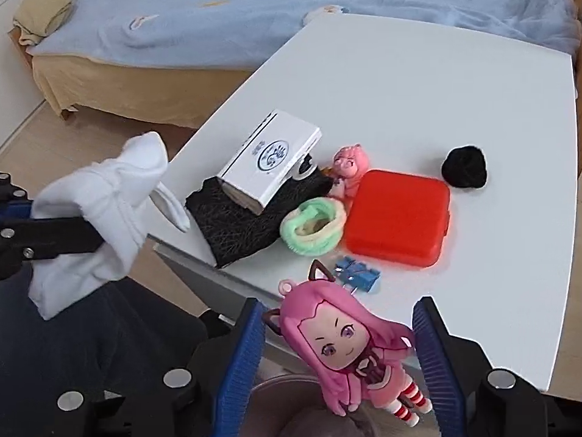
green scrunchie in frame: yep
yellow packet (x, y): not found
white table (x, y): (458, 76)
white box (x, y): (270, 160)
